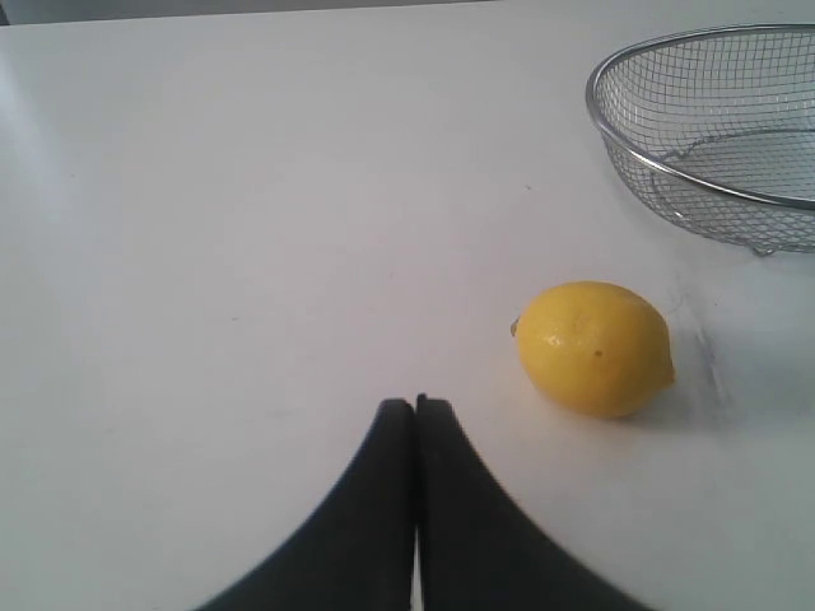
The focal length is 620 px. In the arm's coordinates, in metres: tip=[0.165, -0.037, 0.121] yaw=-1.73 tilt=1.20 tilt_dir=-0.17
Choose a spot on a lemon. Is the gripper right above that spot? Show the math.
Lemon: pixel (595, 348)
Going straight down, the gripper lands: below the image
Error right in the image ≈ 0.071 m
Error up in the image ≈ 0.090 m
Image right, in the arm's axes = (cos(yaw), sin(yaw)) = (cos(-1.73), sin(-1.73)) = (-0.159, -0.987)
Image up, in the arm's axes = (-sin(yaw), cos(yaw)) = (0.987, -0.159)
Move = error right × image right + error up × image up = 0.071 × (-0.159, -0.987) + 0.090 × (0.987, -0.159) = (0.078, -0.084) m
Target = tip + move = (0.165, -0.037) + (0.078, -0.084) = (0.243, -0.121) m
Length of the move = √(0.078² + (-0.084)²) = 0.115 m
Lined up (within 0.02 m)? 0.115 ≥ 0.02, so no
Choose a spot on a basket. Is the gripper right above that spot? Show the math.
Basket: pixel (713, 115)
Going straight down, the gripper lands: below the image
Error right in the image ≈ 0.214 m
Error up in the image ≈ 0.336 m
Image right, in the arm's axes = (cos(yaw), sin(yaw)) = (cos(-1.73), sin(-1.73)) = (-0.159, -0.987)
Image up, in the arm's axes = (-sin(yaw), cos(yaw)) = (0.987, -0.159)
Move = error right × image right + error up × image up = 0.214 × (-0.159, -0.987) + 0.336 × (0.987, -0.159) = (0.298, -0.265) m
Target = tip + move = (0.165, -0.037) + (0.298, -0.265) = (0.463, -0.302) m
Length of the move = √(0.298² + (-0.265)²) = 0.399 m
Lined up (within 0.02 m)? 0.399 ≥ 0.02, so no
